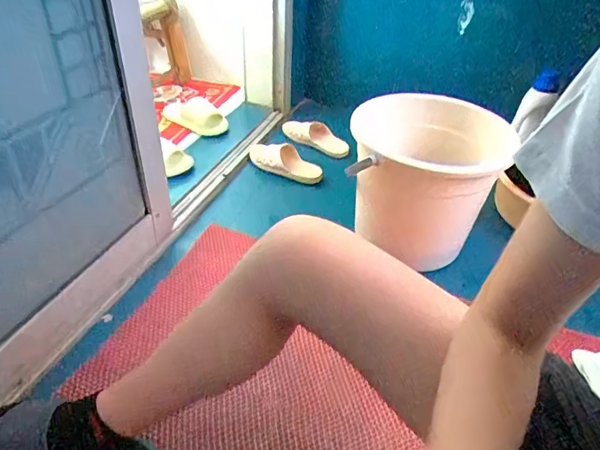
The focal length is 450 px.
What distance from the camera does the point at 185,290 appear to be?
34.86 inches

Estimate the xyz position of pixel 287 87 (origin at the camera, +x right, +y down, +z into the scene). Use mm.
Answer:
(-38, -427, 1410)

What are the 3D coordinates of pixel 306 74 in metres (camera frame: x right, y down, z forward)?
(0.016, -0.393, 1.180)

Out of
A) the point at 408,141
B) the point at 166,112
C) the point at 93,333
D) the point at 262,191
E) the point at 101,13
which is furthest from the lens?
the point at 166,112

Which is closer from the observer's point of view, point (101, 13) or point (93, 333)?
point (101, 13)

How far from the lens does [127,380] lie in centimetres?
52.2

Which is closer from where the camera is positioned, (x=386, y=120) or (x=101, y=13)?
(x=101, y=13)

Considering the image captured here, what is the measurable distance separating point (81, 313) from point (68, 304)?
0.031 m

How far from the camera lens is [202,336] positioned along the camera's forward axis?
1.736 ft

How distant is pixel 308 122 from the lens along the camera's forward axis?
4.326 ft

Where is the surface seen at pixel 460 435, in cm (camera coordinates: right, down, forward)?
(11.4, 14.9, 32.1)

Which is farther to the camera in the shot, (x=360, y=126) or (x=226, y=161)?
(x=226, y=161)

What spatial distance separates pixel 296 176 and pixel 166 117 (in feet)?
1.363

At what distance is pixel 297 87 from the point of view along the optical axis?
1.337 m

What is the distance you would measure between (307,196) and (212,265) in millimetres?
406

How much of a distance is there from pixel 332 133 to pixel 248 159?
272 millimetres

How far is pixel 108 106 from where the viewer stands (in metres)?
0.659

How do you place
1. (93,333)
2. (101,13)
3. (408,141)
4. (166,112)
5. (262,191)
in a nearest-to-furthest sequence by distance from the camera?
(101,13), (93,333), (408,141), (262,191), (166,112)

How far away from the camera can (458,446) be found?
0.318 m

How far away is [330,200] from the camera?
48.46 inches

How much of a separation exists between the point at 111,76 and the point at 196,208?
40.5 cm

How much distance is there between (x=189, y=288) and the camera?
0.886 meters

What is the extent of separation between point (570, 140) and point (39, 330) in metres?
0.735
